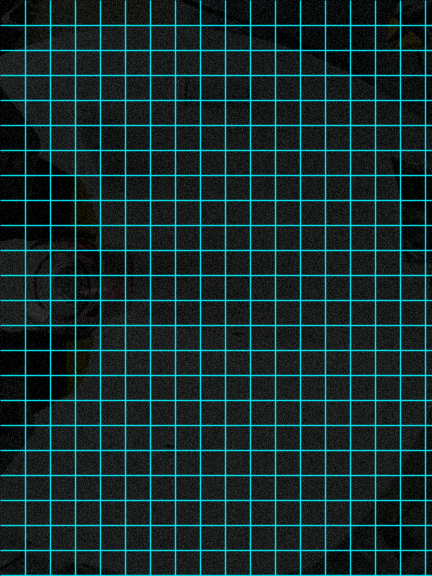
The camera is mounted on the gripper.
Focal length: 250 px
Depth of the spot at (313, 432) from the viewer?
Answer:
28.4 cm
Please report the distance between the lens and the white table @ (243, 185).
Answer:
24.9 cm
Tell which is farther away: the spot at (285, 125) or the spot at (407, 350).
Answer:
the spot at (407, 350)
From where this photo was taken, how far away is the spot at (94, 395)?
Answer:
25.3 cm
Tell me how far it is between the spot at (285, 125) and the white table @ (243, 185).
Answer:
10.1 cm
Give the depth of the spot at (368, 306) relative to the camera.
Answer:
27.5 cm
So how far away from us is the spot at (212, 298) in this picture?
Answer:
25.6 cm
